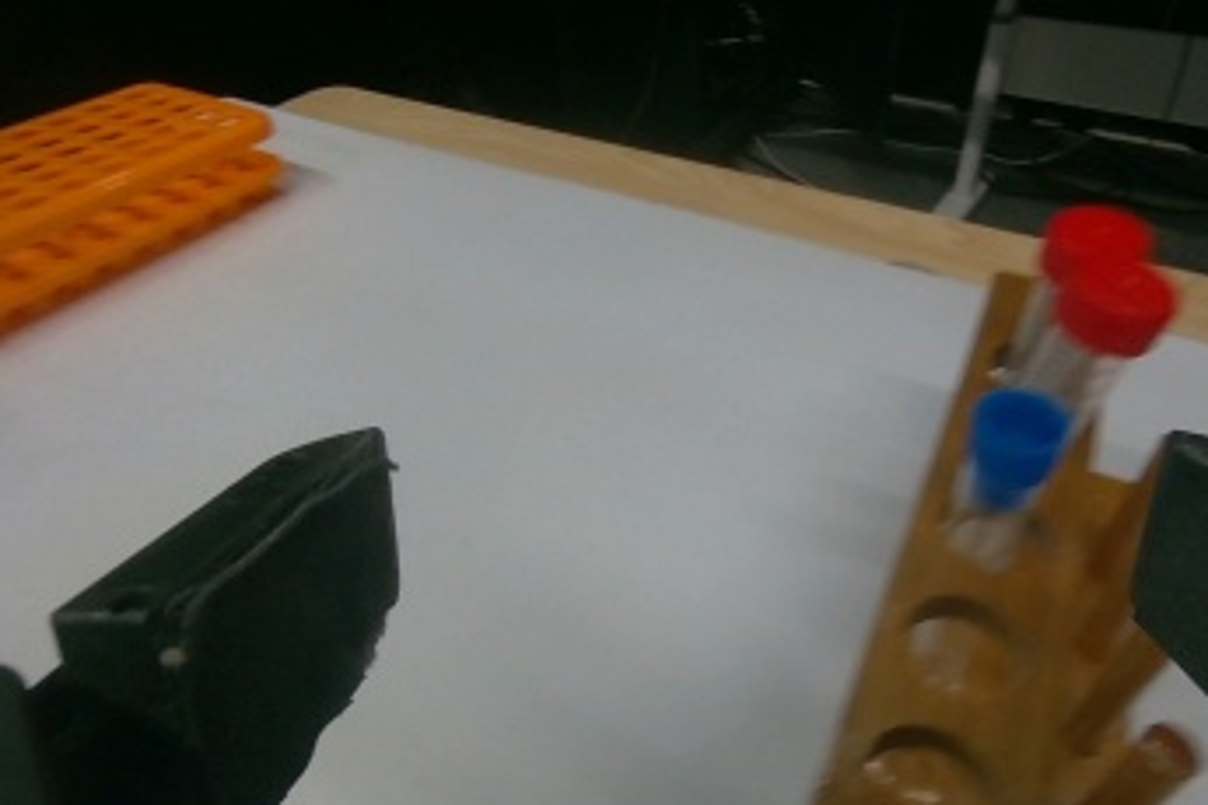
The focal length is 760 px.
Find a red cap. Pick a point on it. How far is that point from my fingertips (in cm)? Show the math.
Where the fingertips would meet: at (745, 460), depth ~ 11.2 cm
Red cap: at (1115, 299), depth ~ 14.3 cm
Forward = object depth - fingertip depth = 14.3 - 11.2 = 3.1 cm
Right of the fingertips ~ 7.2 cm
Down from the fingertips ~ -2.9 cm
Total distance = sqrt(forward**2 + right**2 + down**2) = sqrt(3.1**2 + 7.2**2 + (-2.9)**2) = 8.4 cm
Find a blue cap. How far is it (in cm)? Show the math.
Position in the image: (1017, 432)
Opposite edges: (1020, 390), (1020, 502)
Size in the image = 502 - 390 = 112 px
True size ~ 2.1 cm
Depth = focal length * true size / size in the image = 760 * 2.1 / 112 = 14.2 cm
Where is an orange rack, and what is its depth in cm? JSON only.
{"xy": [82, 190], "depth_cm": 38.0}
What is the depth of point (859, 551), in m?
0.263
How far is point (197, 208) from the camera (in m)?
0.428
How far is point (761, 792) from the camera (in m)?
0.205
